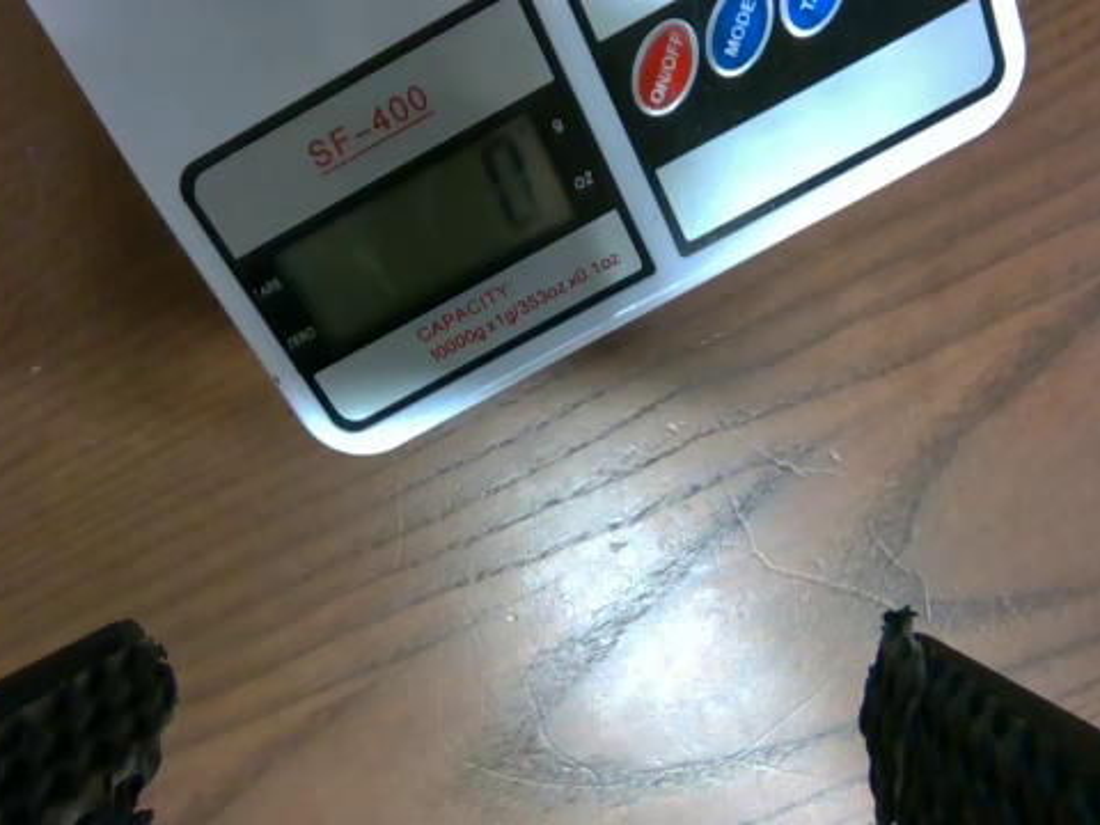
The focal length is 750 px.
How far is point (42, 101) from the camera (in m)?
0.145
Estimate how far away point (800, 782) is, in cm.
18.8
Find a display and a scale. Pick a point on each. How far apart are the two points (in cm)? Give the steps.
Display: pixel (397, 253), depth ≈ 13.5 cm
Scale: pixel (454, 175), depth ≈ 13.2 cm
Offset across the image ≈ 1.7 cm
Depth offset = 13.5 - 13.2 = 0.3 cm
Distance = √(offset across the image² + depth offset²) = √(1.7² + 0.3²) = 1.7 cm
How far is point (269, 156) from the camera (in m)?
0.128
